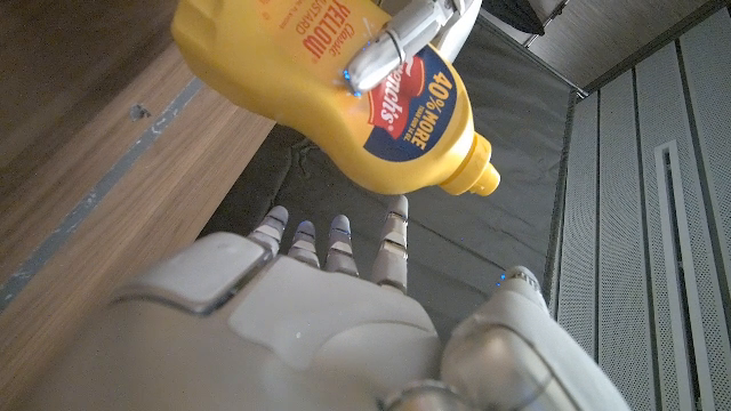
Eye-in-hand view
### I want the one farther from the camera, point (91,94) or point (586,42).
Point (586,42), I'd say.

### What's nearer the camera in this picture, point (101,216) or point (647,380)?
Point (101,216).

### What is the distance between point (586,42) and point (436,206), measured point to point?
That's roughly 64.5 inches.

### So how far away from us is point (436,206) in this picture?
Approximately 26.2 inches.

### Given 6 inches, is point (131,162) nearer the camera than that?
no

